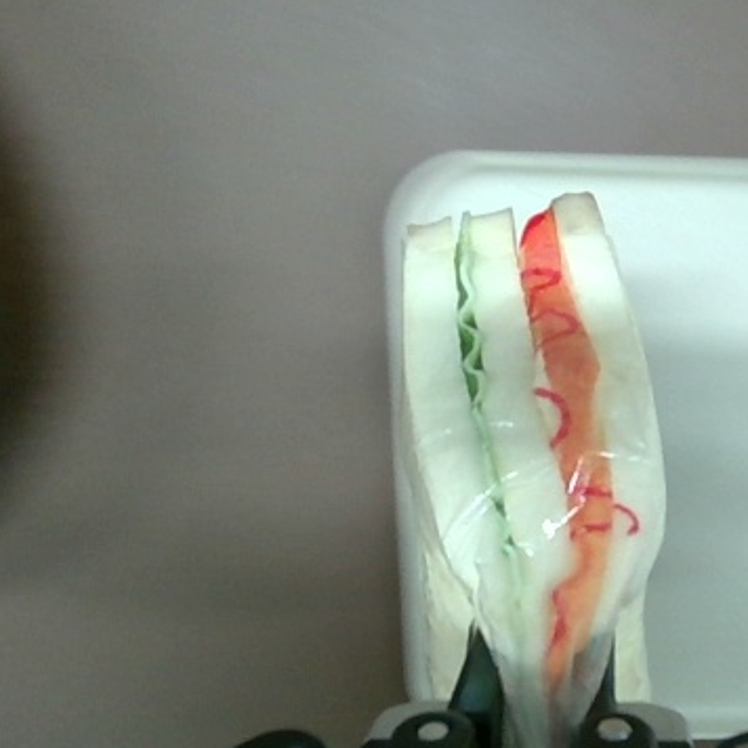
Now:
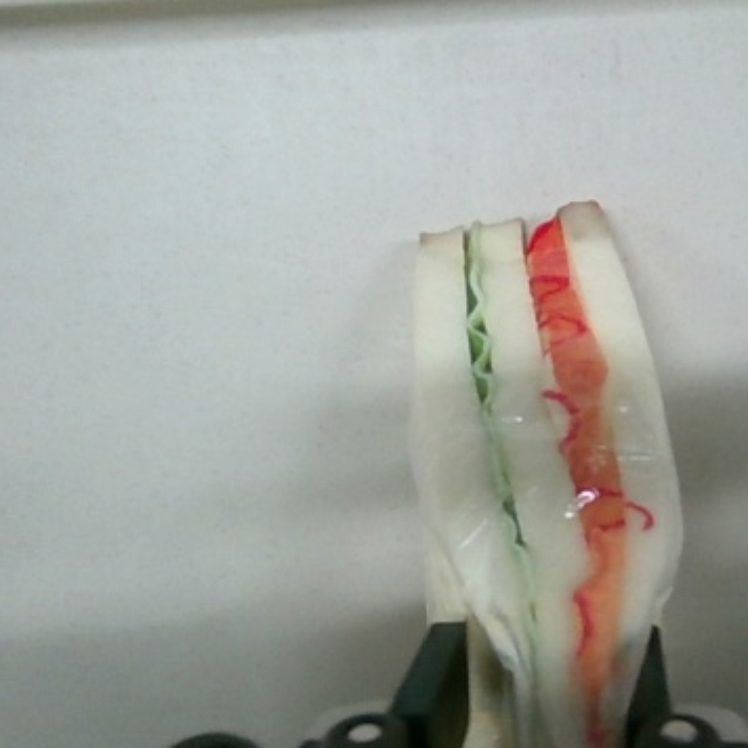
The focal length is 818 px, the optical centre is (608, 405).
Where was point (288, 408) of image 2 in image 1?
[728, 396]
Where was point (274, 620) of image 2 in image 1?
[692, 518]
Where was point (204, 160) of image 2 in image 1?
[713, 250]
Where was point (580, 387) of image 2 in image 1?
moved
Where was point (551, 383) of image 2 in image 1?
moved
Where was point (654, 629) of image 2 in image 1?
on the gripper
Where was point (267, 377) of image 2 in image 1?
[721, 377]
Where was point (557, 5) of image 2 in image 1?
out of view
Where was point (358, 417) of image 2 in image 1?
out of view
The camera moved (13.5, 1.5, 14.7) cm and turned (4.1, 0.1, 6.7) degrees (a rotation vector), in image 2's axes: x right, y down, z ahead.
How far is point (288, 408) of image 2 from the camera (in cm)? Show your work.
Match in image 1: (728, 396)
Lens distortion: small
Corrected for the turn = (728, 396) rotated by (-4.1, -0.1, -6.7) degrees = (728, 441)
Shift in x = 728 − 288 = 440 px
Pixels from centre = 728 − 608 = 120 px
Depth = (focal length × move right − pixels from centre × move ahead) ÷ shift = (818 × 13.5 − 120 × 14.7) ÷ 440 = (11043 − 1764) ÷ 440 = 9279 ÷ 440 = 21.1 cm
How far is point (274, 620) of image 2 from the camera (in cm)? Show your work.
Match in image 1: (692, 518)
Lens distortion: small
Corrected for the turn = (692, 518) rotated by (-4.1, -0.1, -6.7) degrees = (708, 568)
Shift in x = 708 − 274 = 434 px
Pixels from centre = 708 − 608 = 100 px
Depth = (focal length × move right − pixels from centre × move ahead) ÷ shift = (818 × 13.5 − 100 × 14.7) ÷ 434 = (11043 − 1470) ÷ 434 = 9573 ÷ 434 = 22.1 cm
